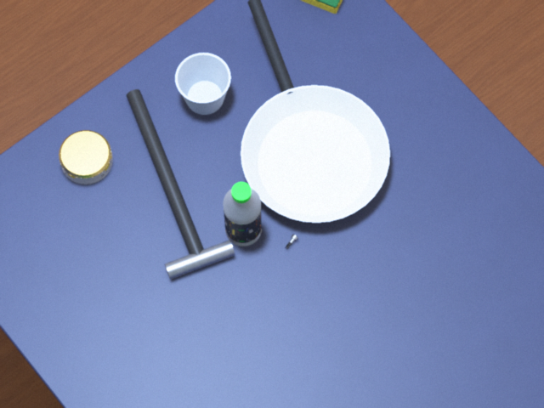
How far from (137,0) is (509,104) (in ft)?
2.68

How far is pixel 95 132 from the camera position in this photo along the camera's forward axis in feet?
8.66

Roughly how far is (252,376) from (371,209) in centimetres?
33.7

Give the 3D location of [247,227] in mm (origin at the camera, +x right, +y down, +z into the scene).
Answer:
(-38, 36, 2524)

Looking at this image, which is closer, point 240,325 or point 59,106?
point 240,325

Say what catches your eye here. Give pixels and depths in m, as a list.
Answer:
- hammer [175, 198]: 2.604 m
- pan [312, 145]: 2.661 m

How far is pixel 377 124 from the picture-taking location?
2634mm

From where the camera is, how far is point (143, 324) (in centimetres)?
255.4

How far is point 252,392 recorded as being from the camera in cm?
251.4

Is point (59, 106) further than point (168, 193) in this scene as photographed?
Yes

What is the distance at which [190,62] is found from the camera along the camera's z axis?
8.694 ft

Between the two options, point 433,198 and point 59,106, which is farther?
point 59,106

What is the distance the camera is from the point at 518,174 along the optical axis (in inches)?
104.16

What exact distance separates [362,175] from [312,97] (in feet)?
0.51

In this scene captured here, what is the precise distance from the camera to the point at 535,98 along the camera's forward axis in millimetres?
3363

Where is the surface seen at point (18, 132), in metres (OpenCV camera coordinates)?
(-0.523, -0.148, 3.337)

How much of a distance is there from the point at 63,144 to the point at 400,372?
0.66 meters

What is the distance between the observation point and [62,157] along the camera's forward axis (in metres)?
2.62
